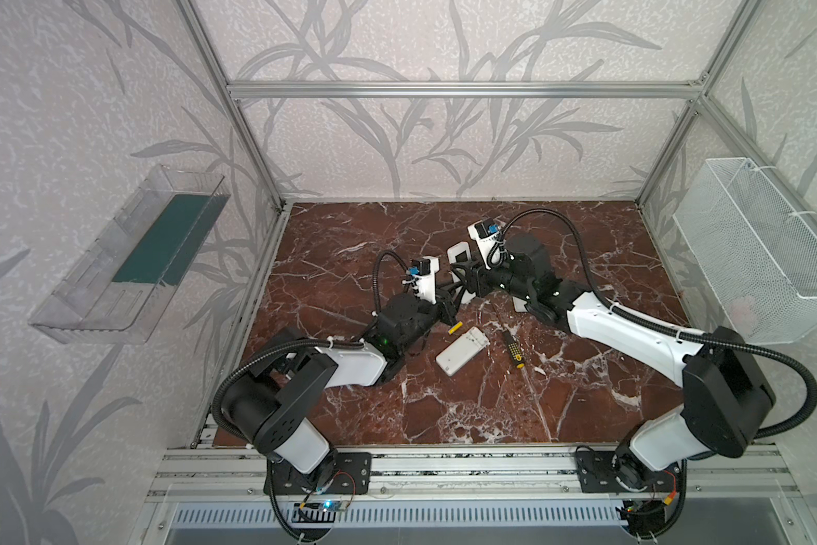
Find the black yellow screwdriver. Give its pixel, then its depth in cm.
(516, 353), 89.7 cm
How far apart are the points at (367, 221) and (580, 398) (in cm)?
76.9
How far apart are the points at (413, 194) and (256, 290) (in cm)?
55.1
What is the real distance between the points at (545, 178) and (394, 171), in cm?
48.6
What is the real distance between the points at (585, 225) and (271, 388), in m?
0.99
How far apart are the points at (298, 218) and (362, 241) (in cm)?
23.6
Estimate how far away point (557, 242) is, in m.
1.15
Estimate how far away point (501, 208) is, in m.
1.24
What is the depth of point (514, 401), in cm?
85.1
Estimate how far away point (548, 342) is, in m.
0.94
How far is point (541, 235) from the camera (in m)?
1.17
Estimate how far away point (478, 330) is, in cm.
94.8
